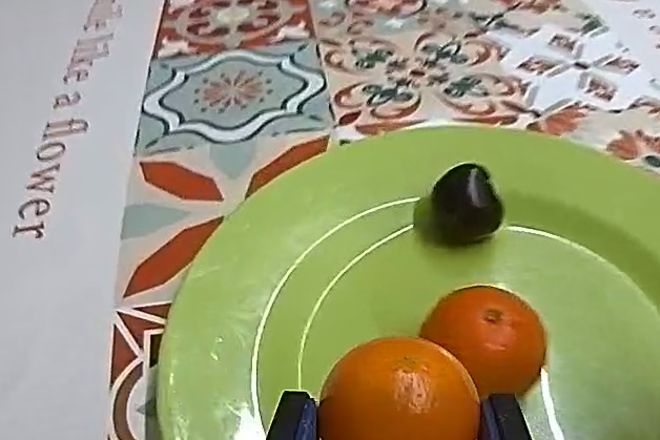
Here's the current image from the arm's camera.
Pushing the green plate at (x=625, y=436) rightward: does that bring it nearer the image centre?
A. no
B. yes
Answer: A
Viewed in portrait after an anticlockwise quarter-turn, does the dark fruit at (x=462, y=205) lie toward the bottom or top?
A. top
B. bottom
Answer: A
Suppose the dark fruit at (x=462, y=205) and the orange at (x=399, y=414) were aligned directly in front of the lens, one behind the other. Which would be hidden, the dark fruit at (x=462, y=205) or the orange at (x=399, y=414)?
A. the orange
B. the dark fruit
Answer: B
